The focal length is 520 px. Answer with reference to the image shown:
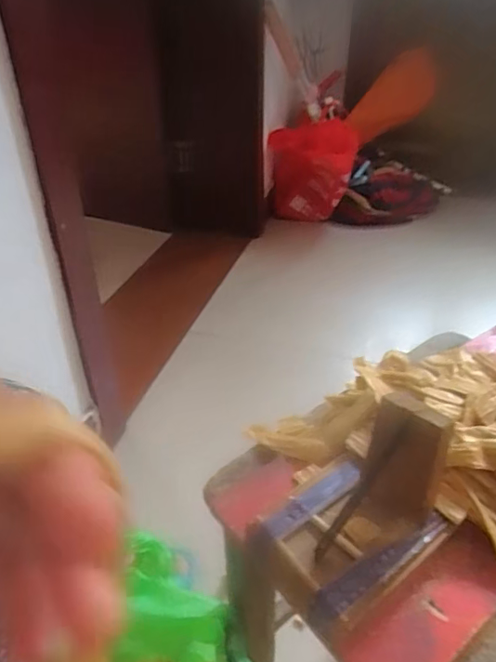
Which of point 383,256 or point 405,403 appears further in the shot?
point 383,256

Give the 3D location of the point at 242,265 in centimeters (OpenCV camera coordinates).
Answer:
(-1.5, -19.7, 157.1)

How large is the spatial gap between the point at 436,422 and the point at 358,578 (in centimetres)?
10.1

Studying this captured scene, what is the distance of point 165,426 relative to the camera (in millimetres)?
1347

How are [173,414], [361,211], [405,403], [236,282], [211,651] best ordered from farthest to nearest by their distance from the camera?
[361,211]
[236,282]
[173,414]
[211,651]
[405,403]

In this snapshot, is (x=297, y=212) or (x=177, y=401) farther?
(x=297, y=212)

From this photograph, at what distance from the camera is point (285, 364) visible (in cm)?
146.3

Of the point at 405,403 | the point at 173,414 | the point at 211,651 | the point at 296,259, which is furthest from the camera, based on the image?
the point at 296,259

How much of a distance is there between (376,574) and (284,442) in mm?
137

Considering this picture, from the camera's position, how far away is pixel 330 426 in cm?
42.4

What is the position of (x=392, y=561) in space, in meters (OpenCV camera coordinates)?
(0.086, 0.137, 0.312)

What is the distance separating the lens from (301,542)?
329 mm

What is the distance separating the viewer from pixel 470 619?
30.6 cm

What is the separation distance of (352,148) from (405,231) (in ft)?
1.184

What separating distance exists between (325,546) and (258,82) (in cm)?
137.2

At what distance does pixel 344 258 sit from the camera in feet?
5.301

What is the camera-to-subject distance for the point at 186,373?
1.363 m

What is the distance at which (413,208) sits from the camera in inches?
71.52

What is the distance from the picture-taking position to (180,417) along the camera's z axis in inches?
54.23

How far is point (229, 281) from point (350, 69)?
92.5 cm

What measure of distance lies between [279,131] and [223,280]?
60.9 centimetres

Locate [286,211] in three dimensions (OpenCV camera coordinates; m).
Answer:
(0.141, -0.437, 1.911)

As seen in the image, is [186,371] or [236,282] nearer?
[186,371]
